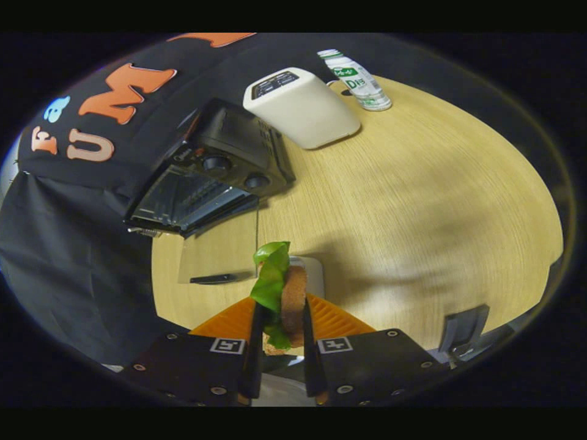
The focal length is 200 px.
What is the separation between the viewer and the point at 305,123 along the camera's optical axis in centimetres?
26.6

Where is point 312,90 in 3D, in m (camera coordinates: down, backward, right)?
(-0.191, -0.205, 0.028)

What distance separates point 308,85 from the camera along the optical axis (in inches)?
7.68

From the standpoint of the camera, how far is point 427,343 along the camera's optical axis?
0.478 ft

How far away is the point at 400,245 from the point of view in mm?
210

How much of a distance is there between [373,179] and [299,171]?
13.3cm

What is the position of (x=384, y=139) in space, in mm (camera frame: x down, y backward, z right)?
(-140, -258, 139)

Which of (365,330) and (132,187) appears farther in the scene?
(132,187)

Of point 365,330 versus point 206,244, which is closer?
point 365,330

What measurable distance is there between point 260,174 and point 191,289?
386 mm

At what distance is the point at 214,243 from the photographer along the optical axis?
0.424 metres

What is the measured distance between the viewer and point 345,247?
0.250m

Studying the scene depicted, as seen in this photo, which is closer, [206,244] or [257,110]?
[257,110]

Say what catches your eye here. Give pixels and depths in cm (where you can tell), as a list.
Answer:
- black toaster oven (210,177)
- green-leafed brown sandwich (284,293)
- table (405,201): 22.0 cm

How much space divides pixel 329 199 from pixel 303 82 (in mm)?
191

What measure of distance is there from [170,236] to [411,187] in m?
0.709

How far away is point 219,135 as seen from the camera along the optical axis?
23.3 centimetres

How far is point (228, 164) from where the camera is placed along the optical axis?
0.245 m
